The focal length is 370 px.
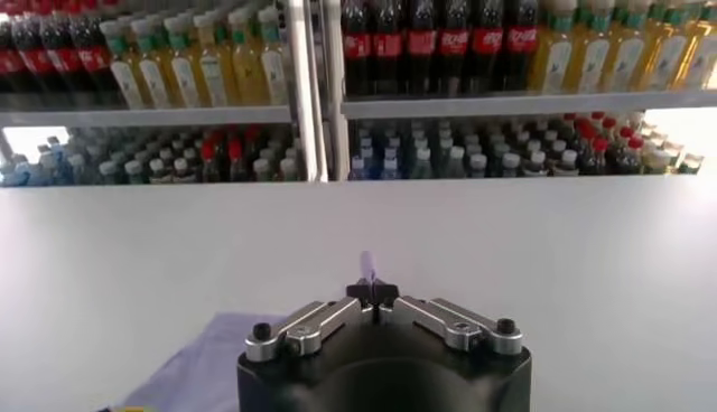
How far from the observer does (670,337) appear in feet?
0.704

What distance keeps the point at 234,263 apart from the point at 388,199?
14.9 centimetres

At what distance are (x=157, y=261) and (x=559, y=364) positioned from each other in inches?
11.37

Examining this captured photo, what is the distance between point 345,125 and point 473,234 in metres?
0.656

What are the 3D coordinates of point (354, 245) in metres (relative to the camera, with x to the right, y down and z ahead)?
(-0.007, 0.028, 0.297)

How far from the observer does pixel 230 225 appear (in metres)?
0.329

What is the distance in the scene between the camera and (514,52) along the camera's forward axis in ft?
2.590

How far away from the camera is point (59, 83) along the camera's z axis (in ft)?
2.936

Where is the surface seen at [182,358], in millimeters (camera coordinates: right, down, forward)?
(-107, 88, 218)

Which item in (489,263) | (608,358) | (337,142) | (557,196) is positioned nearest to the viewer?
(608,358)

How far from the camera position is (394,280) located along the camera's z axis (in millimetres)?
264

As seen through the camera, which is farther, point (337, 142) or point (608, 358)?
point (337, 142)

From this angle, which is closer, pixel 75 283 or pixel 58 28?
pixel 75 283

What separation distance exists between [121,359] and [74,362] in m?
0.028

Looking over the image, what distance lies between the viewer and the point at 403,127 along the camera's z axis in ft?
3.542

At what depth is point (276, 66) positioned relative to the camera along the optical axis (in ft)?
2.722

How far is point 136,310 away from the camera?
9.86 inches

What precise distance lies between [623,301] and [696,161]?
893 mm

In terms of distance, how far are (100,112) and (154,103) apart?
126 mm

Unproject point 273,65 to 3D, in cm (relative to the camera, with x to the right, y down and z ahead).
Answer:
(-19.9, -32.4, 82.9)

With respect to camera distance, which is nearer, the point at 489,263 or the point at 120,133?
the point at 489,263

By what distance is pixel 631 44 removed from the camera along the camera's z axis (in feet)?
2.486

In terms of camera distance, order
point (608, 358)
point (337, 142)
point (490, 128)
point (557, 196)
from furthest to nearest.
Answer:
point (490, 128) > point (337, 142) > point (557, 196) > point (608, 358)
